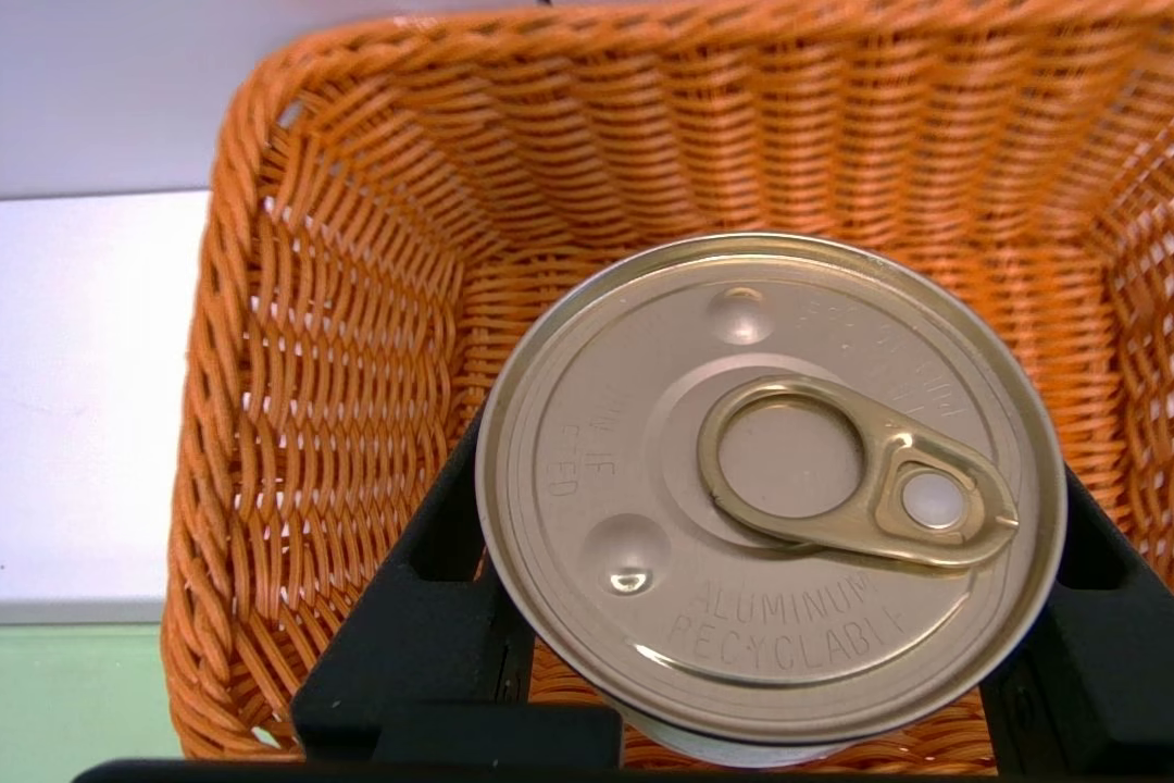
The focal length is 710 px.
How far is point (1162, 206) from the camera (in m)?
0.218
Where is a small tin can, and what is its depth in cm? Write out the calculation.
Pixel: (771, 476)
Endpoints: (573, 291), (970, 687)
Size in pixels = √((970 − 573)² + (687 − 291)²) = 561 px
Real size ≈ 6.6 cm
Distance = focal length × real size ÷ size in pixels = 710 × 6.6 ÷ 561 = 8.4 cm
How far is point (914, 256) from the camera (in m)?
0.249
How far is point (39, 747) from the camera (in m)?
0.248
